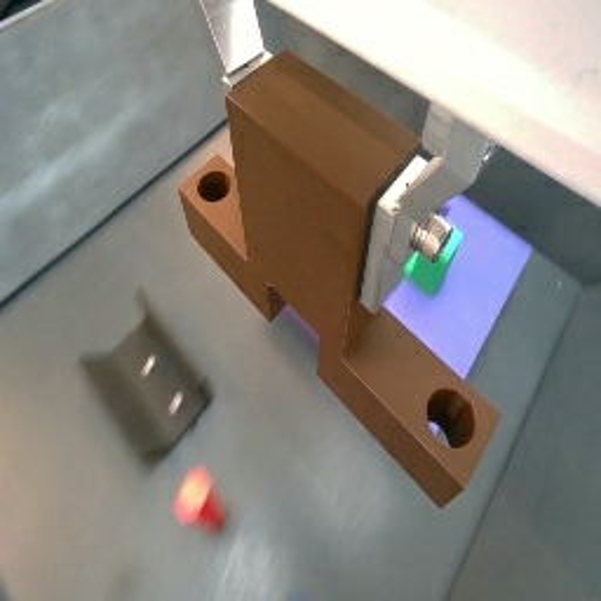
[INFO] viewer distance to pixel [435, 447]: 5.5 inches.
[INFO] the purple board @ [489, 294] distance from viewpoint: 16.3 inches.
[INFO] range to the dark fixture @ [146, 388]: 16.3 inches.
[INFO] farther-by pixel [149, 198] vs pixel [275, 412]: 5.0 inches.
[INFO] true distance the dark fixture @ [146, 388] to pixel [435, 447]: 13.9 inches.
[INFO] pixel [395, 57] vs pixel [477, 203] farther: Pixel [477, 203].
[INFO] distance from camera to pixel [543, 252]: 19.6 inches.
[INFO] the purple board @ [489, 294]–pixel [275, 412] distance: 10.3 inches.
